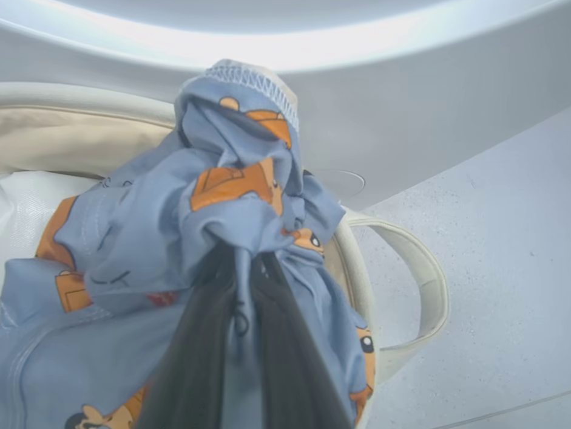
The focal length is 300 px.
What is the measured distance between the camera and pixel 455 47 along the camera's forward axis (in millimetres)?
160

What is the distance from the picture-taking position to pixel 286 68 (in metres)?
0.169

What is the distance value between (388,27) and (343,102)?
0.159 feet

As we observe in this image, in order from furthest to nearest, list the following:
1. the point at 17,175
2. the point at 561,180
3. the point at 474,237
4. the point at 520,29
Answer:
the point at 561,180 > the point at 474,237 > the point at 17,175 > the point at 520,29

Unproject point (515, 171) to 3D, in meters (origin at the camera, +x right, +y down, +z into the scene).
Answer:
(0.530, -0.099, 0.740)

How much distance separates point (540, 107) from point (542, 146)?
796 mm

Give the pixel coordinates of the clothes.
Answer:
[131, 237]

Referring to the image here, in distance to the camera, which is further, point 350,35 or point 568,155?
point 568,155

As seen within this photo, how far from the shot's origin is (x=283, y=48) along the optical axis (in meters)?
0.167

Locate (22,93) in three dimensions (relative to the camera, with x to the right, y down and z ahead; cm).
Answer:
(-15.2, -7.1, 15.2)

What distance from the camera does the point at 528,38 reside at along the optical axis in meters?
0.156

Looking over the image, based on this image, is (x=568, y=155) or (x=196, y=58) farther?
(x=568, y=155)

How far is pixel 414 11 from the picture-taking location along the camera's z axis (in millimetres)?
155

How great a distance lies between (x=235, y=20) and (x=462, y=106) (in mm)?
158

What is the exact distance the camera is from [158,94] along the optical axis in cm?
17.9

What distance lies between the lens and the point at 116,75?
0.167 meters

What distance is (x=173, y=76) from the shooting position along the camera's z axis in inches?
6.80

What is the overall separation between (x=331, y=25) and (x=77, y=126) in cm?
16.6
